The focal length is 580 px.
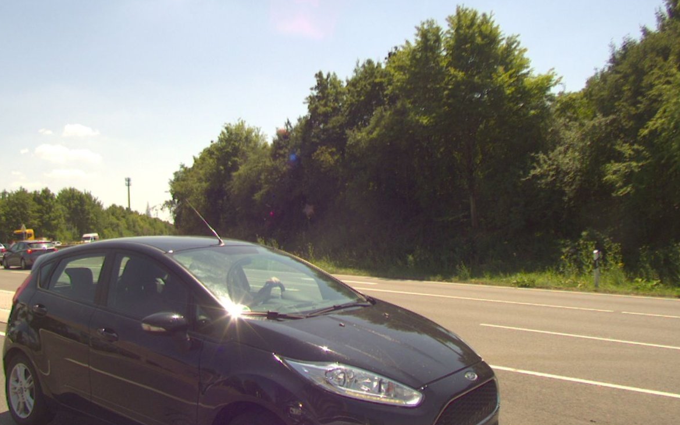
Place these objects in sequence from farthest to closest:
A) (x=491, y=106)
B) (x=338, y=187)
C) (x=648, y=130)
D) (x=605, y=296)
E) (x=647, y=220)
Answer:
(x=338, y=187) → (x=491, y=106) → (x=647, y=220) → (x=648, y=130) → (x=605, y=296)

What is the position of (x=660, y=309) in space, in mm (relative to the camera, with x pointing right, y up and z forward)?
(6879, -2070, 13746)

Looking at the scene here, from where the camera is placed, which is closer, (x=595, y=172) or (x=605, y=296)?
(x=605, y=296)

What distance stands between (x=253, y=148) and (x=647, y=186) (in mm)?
32700

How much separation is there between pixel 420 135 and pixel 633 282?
9.95 meters

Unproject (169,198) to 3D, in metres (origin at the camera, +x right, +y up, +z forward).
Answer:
(-17.74, 1.43, 58.41)

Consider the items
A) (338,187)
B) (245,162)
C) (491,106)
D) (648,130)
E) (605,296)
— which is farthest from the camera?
(245,162)

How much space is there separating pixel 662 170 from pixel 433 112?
8257mm

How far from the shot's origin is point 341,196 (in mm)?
35135

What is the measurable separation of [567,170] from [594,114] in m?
3.07

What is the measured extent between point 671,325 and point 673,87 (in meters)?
12.5

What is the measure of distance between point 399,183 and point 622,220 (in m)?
10.3

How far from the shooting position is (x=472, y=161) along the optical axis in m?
26.8

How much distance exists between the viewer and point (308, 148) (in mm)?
33839

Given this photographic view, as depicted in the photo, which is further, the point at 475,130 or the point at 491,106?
the point at 491,106

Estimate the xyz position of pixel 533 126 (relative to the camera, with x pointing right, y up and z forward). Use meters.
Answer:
(7.62, 3.35, 24.87)

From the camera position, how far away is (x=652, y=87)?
21294 millimetres

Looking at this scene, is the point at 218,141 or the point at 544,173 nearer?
the point at 544,173

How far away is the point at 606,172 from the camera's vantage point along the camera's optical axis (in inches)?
917

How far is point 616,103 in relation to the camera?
23.4 m

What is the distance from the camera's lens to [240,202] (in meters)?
41.1

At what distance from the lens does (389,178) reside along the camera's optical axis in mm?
30360

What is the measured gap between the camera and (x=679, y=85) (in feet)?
62.4
